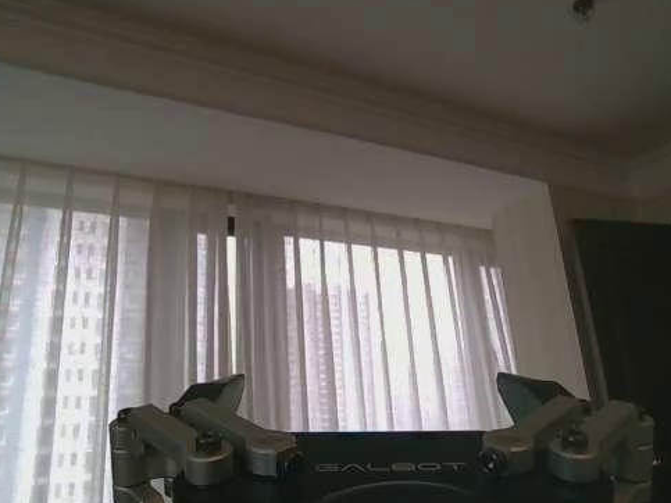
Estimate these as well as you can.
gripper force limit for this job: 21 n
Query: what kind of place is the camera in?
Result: a dim indoor room
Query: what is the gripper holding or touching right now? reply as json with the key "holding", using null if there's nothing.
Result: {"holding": null}
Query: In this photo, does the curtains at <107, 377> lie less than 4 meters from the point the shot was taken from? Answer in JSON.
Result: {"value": true}
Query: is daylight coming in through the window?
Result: yes, daylight is shining in through the window.
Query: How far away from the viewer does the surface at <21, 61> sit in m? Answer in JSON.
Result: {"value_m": 1.66}
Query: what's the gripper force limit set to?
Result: 21 n
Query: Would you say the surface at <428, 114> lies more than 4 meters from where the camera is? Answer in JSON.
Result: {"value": false}
